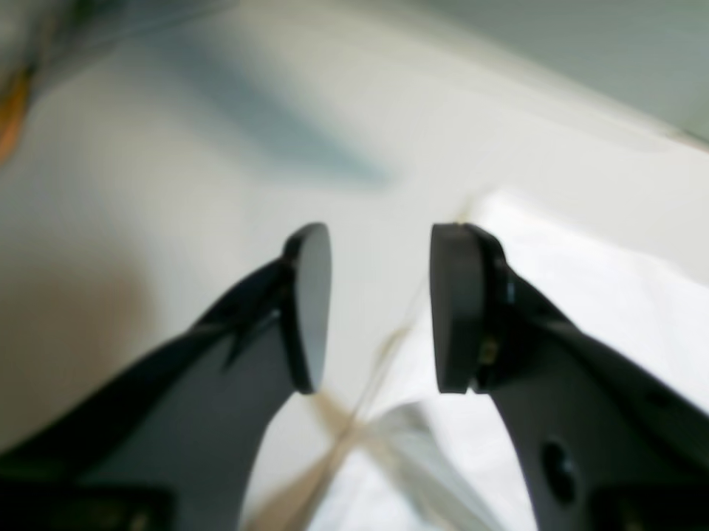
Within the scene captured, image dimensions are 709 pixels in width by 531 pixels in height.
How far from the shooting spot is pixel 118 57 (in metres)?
0.391

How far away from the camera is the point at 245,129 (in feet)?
1.123

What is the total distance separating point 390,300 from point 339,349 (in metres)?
0.044

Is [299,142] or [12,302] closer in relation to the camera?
[12,302]

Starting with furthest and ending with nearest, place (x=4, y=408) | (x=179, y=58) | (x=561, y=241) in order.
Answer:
(x=179, y=58) → (x=561, y=241) → (x=4, y=408)

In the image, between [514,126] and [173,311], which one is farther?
[514,126]

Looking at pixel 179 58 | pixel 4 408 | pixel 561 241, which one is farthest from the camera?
pixel 179 58

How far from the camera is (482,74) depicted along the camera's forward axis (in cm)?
42.2

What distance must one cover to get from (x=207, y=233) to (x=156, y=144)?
0.346ft

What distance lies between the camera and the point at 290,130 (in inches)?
13.57

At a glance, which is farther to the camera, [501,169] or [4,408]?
[501,169]

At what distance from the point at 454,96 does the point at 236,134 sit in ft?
0.691

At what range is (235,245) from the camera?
0.265m

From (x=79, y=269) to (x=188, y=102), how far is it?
0.181 m

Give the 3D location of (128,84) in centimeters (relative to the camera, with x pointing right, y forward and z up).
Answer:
(-19.6, 36.8, 15.8)

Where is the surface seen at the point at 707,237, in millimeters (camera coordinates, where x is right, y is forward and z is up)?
(272, 284, 21)

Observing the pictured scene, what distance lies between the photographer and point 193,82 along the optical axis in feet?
1.239

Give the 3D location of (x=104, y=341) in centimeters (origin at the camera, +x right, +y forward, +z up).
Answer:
(-13.1, 22.2, -4.0)

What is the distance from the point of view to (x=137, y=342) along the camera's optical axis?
0.729ft

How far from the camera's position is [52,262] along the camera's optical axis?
25.3 cm

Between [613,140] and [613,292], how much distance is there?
7.33 inches

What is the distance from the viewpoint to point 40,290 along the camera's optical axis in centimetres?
24.1

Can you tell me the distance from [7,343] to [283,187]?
7.08 inches
